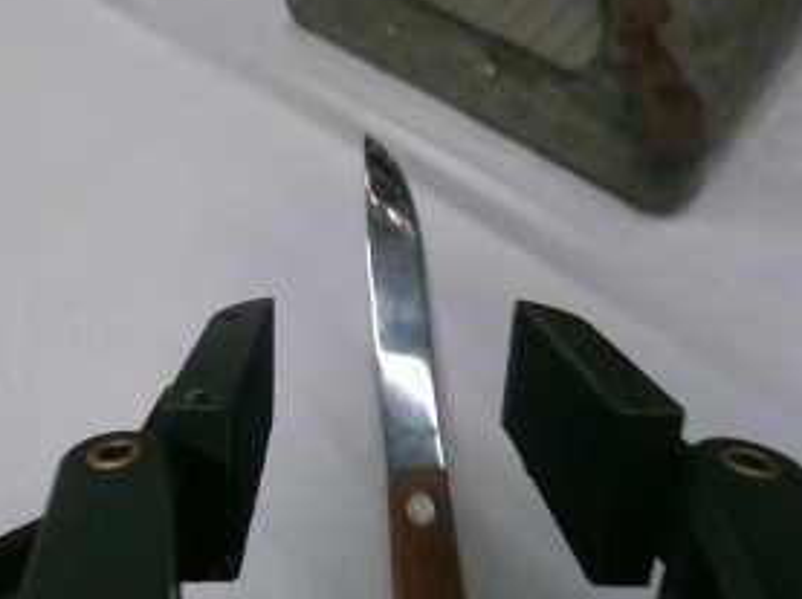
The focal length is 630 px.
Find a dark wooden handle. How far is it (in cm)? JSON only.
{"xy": [429, 597], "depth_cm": 13.0}
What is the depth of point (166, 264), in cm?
18.0
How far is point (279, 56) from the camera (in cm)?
22.1
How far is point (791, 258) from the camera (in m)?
0.17
